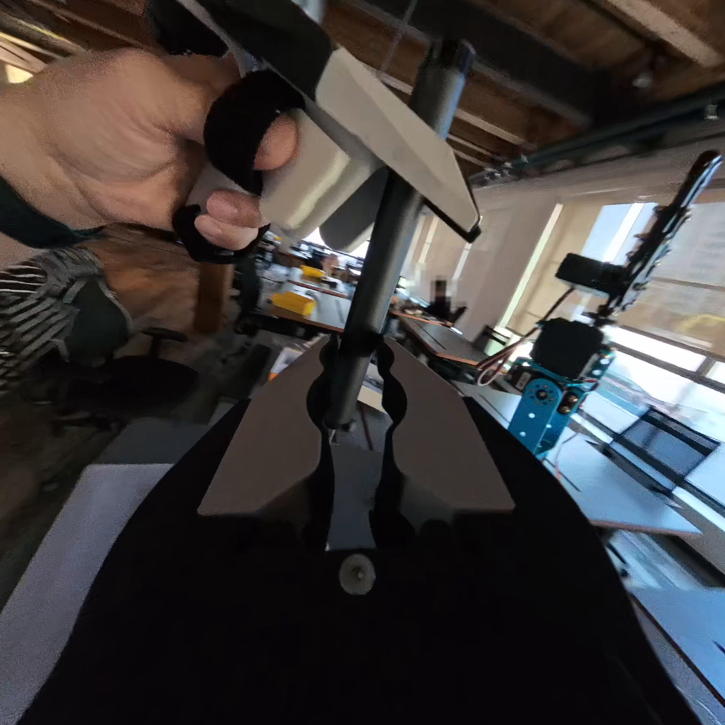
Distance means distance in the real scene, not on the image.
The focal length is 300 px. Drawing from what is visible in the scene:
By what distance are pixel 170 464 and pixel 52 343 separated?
52.00 inches

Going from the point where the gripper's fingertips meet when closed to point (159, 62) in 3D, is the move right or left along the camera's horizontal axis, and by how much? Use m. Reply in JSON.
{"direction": "left", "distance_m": 0.073}

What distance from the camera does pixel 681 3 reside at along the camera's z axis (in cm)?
181.6

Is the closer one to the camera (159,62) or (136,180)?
(159,62)

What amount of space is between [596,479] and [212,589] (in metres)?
2.035

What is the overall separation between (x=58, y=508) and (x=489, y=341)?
350.1 cm

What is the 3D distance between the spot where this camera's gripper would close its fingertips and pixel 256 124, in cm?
9.1

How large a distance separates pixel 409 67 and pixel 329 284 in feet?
8.407

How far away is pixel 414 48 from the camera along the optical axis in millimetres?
3300

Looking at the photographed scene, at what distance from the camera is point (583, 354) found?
0.231m

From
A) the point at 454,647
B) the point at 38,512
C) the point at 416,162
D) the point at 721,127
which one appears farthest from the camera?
the point at 721,127

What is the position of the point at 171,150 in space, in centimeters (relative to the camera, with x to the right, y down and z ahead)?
(-8.2, -9.1, 13.1)

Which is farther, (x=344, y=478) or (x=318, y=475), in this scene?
(x=344, y=478)

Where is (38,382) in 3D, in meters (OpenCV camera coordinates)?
(-1.411, 0.086, 1.326)

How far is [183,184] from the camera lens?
0.510ft

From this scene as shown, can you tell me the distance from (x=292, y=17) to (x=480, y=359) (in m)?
3.007

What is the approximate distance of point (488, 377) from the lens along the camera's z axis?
0.296 meters

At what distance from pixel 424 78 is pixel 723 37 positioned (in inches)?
137.65

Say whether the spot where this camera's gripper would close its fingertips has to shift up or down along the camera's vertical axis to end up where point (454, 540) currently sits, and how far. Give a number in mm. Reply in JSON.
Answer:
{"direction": "down", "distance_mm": 48}

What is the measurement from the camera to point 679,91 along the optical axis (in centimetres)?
259.9

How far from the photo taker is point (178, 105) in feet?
0.368

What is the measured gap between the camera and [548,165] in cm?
419.3

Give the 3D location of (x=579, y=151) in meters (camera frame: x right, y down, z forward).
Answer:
(2.341, -2.276, 3.276)

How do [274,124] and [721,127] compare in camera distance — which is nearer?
[274,124]

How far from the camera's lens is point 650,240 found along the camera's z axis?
20.1 centimetres

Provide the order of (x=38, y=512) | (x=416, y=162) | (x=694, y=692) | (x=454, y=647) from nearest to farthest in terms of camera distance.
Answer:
1. (x=454, y=647)
2. (x=416, y=162)
3. (x=694, y=692)
4. (x=38, y=512)

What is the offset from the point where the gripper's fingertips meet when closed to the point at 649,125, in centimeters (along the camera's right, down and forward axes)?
(243.5, -200.1, 242.8)
